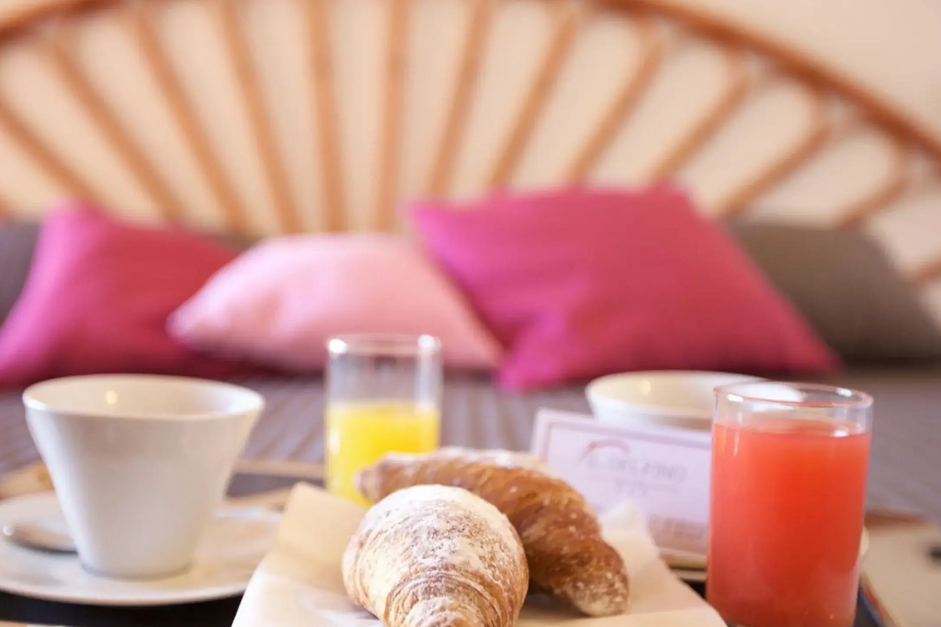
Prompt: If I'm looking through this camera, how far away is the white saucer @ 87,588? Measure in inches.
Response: 22.0 inches

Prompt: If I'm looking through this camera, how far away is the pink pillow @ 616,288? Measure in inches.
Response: 53.5 inches

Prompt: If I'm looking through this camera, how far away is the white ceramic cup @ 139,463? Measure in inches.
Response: 22.8 inches

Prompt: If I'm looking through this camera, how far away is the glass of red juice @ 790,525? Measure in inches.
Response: 21.8 inches

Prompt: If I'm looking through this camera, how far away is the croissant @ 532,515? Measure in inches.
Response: 22.2 inches

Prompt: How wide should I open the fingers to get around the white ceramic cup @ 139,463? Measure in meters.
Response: 0.095 meters

